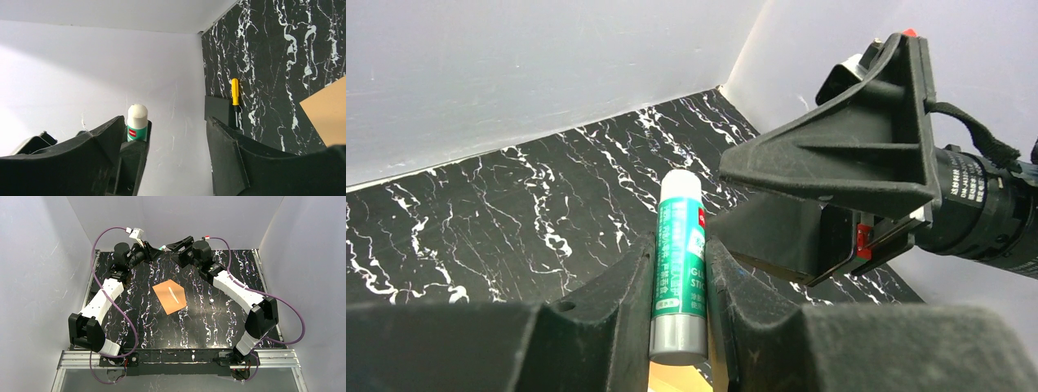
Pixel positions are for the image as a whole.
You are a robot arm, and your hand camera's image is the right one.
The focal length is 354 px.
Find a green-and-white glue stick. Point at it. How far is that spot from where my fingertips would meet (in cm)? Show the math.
Where the fingertips would meet: at (679, 241), depth: about 14.9 cm
Green-and-white glue stick: at (681, 238), depth: about 12.9 cm
Ahead = object depth - fingertip depth = 12.9 - 14.9 = -2.0 cm
Right of the fingertips: about 0.1 cm
Down from the fingertips: about -0.4 cm
Distance = sqrt(ahead^2 + right^2 + down^2) = sqrt((-2.0)^2 + 0.1^2 + (-0.4)^2) = 2.0 cm
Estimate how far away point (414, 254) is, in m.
0.402
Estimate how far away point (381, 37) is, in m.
0.343
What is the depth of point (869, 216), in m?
0.188
